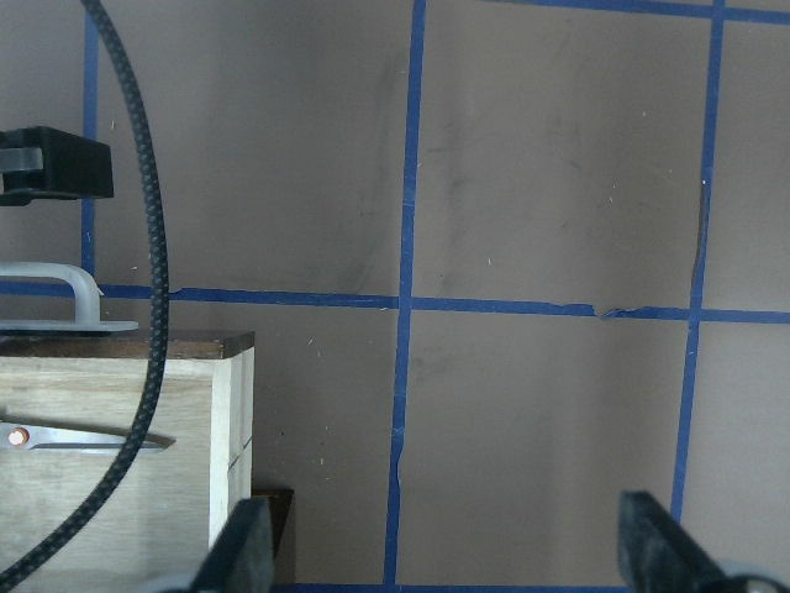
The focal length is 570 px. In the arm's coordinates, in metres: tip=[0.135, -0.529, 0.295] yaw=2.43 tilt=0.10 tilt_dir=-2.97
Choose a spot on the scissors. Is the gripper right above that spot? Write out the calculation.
Scissors: at (17, 437)
Going straight down, the gripper lands at: (392, 362)
Offset right in the picture ≈ -0.215 m
Offset up in the picture ≈ -0.017 m
Picture right, in the arm's axes = (cos(yaw), sin(yaw)) = (cos(2.43), sin(2.43)) = (-0.757, 0.653)
Picture up, in the arm's axes = (-sin(yaw), cos(yaw)) = (-0.653, -0.757)
Move = offset right × picture right + offset up × picture up = -0.215 × (-0.757, 0.653) + (-0.017) × (-0.653, -0.757) = (0.174, -0.128) m
Target = tip + move = (0.135, -0.529) + (0.174, -0.128) = (0.309, -0.657) m
Length of the move = √(0.174² + (-0.128)²) = 0.216 m
Lined up (within 0.02 m)? 0.216 ≥ 0.02, so no
